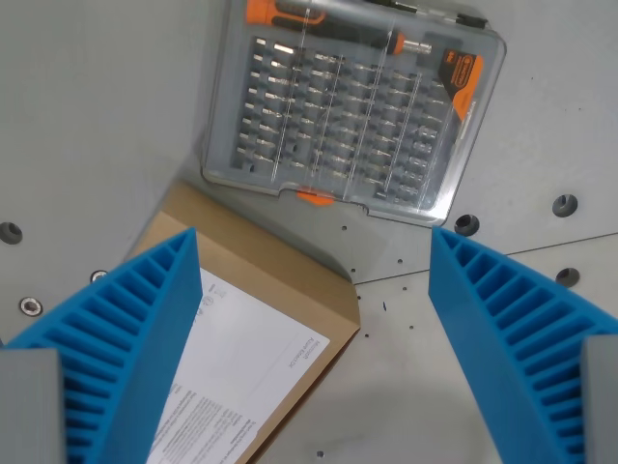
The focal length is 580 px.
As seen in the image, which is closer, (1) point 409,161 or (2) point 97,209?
(1) point 409,161

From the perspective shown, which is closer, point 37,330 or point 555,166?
point 37,330

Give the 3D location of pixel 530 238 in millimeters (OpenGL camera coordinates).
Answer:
(162, 0, -436)

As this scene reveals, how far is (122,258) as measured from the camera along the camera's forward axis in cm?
43.6

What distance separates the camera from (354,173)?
0.393 meters

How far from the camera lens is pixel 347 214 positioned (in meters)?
0.425

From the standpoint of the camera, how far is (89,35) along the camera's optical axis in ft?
1.221

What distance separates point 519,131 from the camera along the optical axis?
1.320 feet

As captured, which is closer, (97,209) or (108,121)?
(108,121)

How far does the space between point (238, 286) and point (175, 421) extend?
0.394ft

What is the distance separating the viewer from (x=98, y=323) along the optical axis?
0.350ft

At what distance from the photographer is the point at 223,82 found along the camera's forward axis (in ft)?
1.224

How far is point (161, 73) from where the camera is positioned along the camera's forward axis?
0.383 metres

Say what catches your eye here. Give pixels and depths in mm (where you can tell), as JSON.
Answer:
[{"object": "brown cardboard box", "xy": [256, 261], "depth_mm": 380}, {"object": "grey metal table", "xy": [87, 116], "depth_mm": 393}, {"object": "clear plastic screwdriver bit case", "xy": [352, 106]}, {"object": "white printed label", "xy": [241, 377], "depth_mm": 406}]

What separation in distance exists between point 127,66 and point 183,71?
36 millimetres

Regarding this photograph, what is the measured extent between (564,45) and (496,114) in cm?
5.8

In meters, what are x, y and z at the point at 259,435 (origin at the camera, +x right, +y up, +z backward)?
(-0.039, -0.144, -0.429)

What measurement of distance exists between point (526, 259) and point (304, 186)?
18.1 cm
